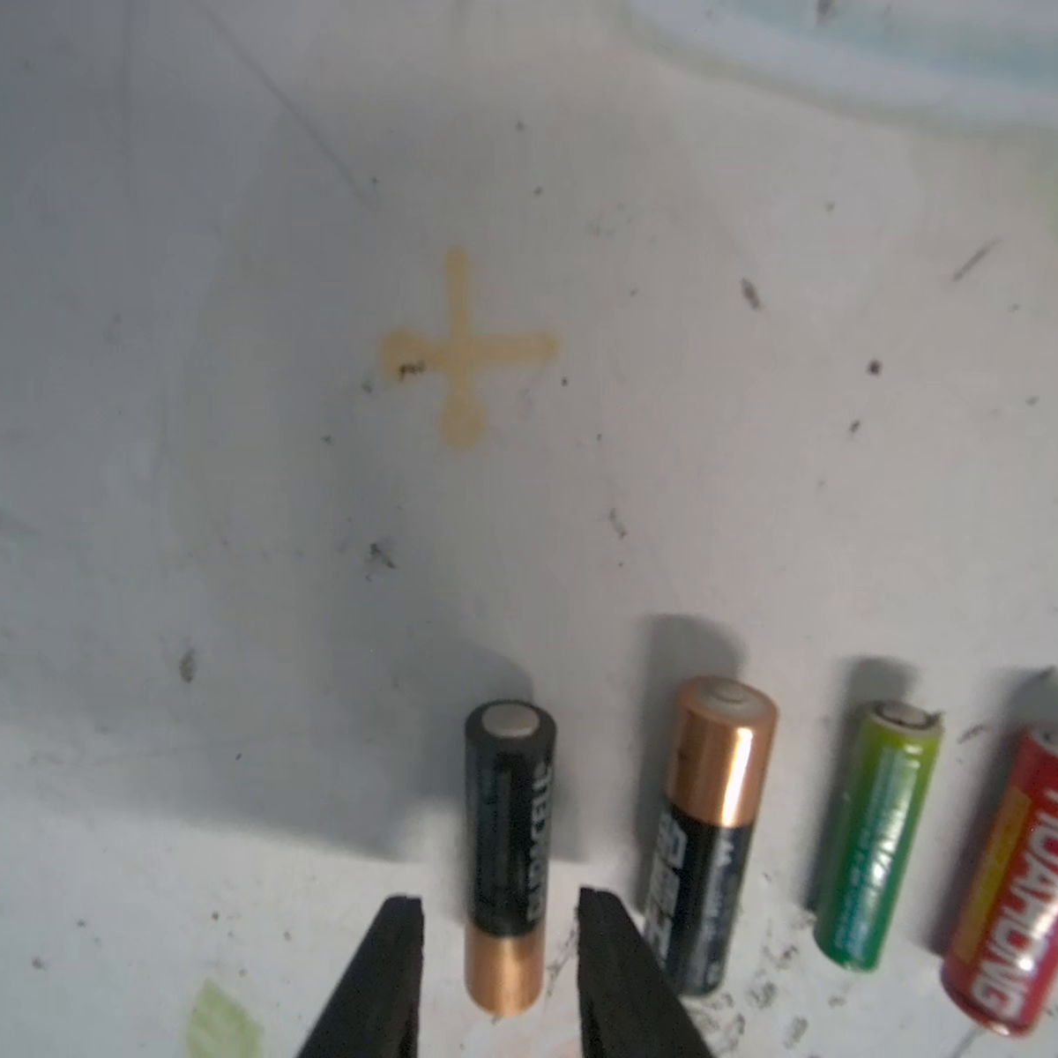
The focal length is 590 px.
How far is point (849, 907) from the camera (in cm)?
9.6
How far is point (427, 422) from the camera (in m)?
0.084
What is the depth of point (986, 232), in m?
0.075
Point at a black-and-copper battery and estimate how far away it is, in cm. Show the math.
Position in the image: (505, 852)
Endpoints: (470, 858), (547, 858)
Size in pixels = 547 − 470 = 77 px
Real size ≈ 1.2 cm
Distance from the camera = focal length × real size / size in pixels = 590 × 1.2 / 77 = 9.2 cm
